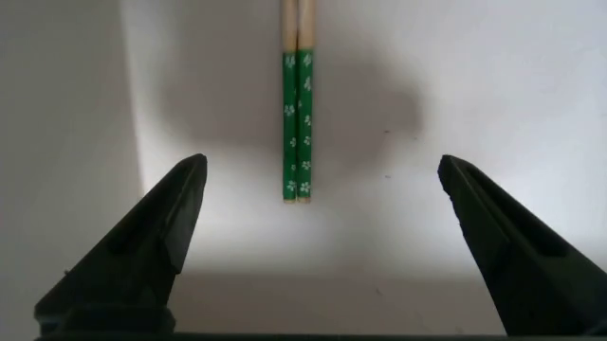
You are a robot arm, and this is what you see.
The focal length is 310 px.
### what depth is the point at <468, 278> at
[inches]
7.6 in.

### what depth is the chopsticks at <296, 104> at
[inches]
6.6 in.

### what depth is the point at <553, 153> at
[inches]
6.9 in.

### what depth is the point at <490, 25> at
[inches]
6.3 in.

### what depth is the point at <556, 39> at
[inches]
6.3 in.

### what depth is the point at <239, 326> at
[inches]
8.1 in.

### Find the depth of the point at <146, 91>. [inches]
6.6 in.

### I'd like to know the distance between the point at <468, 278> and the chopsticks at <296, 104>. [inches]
6.0 in.

